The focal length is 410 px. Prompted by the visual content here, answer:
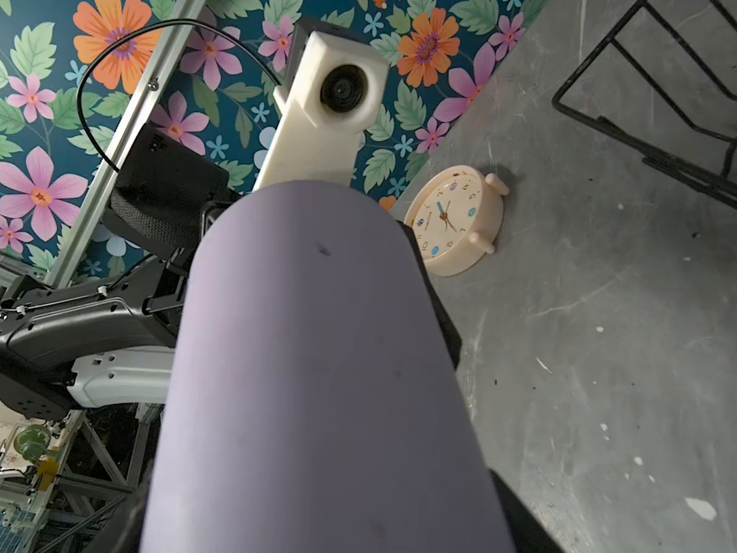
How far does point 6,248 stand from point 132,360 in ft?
1.40

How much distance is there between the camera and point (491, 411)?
39.4 cm

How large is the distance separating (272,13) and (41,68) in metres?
0.33

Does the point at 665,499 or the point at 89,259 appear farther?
the point at 89,259

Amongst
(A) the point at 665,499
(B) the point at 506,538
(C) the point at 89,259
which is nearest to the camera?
(B) the point at 506,538

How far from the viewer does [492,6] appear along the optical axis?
0.62 metres

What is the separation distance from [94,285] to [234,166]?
1.186 ft

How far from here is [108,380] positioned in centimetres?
39.1

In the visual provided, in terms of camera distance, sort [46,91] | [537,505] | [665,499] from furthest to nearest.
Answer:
[46,91] > [537,505] > [665,499]

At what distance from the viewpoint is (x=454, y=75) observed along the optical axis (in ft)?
2.17

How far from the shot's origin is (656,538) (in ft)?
0.92

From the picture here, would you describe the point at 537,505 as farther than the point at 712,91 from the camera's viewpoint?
No

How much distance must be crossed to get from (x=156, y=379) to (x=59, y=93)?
424 millimetres

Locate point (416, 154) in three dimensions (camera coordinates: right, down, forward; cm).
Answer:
(8.1, -20.1, 71.3)

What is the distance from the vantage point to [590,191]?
408 millimetres

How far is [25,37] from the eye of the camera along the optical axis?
18.69 inches

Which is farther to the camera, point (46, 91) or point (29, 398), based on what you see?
point (46, 91)

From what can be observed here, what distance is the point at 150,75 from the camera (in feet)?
1.67

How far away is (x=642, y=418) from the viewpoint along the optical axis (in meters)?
0.31

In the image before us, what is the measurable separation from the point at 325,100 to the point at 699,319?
29.2 centimetres

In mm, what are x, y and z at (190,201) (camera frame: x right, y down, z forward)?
(-108, -43, 234)

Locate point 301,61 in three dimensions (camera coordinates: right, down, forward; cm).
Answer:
(-2.9, -8.6, 16.7)

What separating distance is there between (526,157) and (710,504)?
1.094 feet
